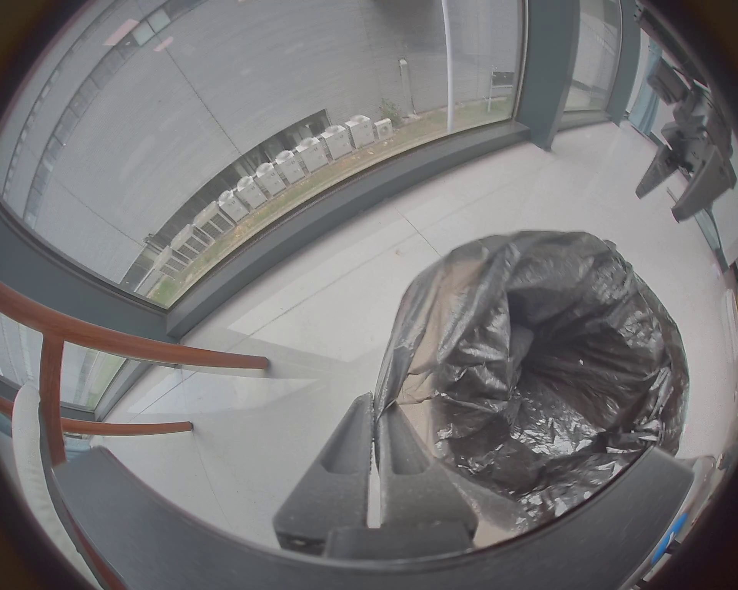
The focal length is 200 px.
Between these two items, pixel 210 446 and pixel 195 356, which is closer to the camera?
pixel 195 356

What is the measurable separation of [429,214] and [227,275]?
538 millimetres

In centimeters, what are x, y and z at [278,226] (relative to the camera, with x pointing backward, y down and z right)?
(-47.8, -18.1, -23.4)

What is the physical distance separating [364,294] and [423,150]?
17.65 inches

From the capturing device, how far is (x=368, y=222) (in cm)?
48.0

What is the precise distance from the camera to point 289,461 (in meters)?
0.311

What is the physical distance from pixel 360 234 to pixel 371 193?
108mm

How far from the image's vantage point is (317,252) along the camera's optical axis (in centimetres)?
47.9

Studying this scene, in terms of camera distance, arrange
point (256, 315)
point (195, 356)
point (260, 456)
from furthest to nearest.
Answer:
point (256, 315) > point (260, 456) > point (195, 356)

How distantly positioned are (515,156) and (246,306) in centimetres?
93.7

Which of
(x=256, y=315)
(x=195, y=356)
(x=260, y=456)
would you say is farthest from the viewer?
(x=256, y=315)

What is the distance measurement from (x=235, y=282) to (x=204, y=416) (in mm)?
371

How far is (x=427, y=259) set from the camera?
41.0cm

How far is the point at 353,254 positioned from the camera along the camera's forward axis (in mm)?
454

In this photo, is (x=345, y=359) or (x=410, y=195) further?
(x=410, y=195)

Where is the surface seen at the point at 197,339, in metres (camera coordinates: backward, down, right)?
(-0.469, 0.130, -0.500)

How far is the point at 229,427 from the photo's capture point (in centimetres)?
35.8

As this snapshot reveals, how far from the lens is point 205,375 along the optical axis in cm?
42.2

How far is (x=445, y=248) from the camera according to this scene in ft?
1.349

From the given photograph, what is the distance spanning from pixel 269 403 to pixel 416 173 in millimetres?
653

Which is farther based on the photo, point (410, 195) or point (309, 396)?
point (410, 195)

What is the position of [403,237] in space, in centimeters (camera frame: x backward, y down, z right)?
(-44.2, -13.2, 8.1)

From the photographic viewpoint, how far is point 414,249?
42.5 cm
